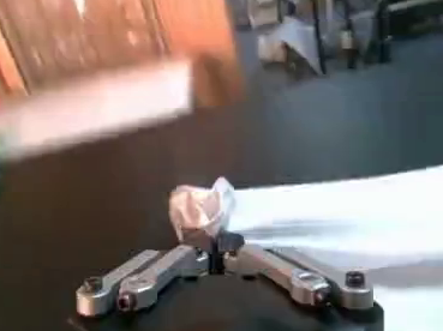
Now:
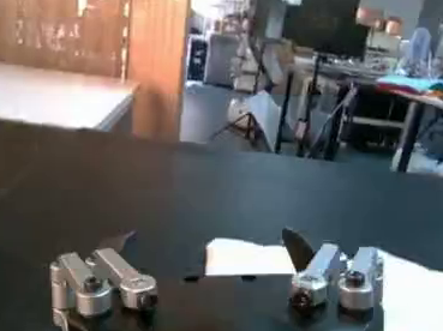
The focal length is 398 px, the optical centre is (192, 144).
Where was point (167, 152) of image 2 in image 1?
[278, 107]
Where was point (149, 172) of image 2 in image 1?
[278, 131]
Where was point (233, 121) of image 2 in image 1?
[270, 58]
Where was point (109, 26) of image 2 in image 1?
[137, 13]
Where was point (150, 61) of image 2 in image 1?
[192, 30]
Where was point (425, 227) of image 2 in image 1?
out of view
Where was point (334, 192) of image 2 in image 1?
out of view
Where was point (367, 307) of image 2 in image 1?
on the gripper
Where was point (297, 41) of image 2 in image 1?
out of view
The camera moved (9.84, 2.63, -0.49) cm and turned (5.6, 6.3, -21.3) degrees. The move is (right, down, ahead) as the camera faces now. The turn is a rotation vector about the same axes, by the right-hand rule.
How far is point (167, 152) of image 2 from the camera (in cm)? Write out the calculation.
Match in image 1: (278, 107)
Lens distortion: small
Without the rotation = (278, 107) rotated by (-5.6, -6.3, 21.3) degrees = (234, 171)
Parallax in x = 234 - 167 = 67 px
Pixels from centre = 234 - 192 = 42 px
Depth = (focal length * move right - pixels from centre * move ahead) / parallax = (398 * 9.84 - 42 * (-0.49)) / 67 = (3916.32 - (-20.58)) / 67 = 3936.9 / 67 = 58.8 cm
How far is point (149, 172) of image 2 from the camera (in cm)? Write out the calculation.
Match in image 1: (278, 131)
Lens distortion: small
Without the rotation = (278, 131) rotated by (-5.6, -6.3, 21.3) degrees = (226, 193)
Parallax in x = 226 - 149 = 77 px
Pixels from centre = 226 - 192 = 34 px
Depth = (focal length * move right - pixels from centre * move ahead) / parallax = (398 * 9.84 - 34 * (-0.49)) / 77 = (3916.32 - (-16.66)) / 77 = 3932.98 / 77 = 51.1 cm
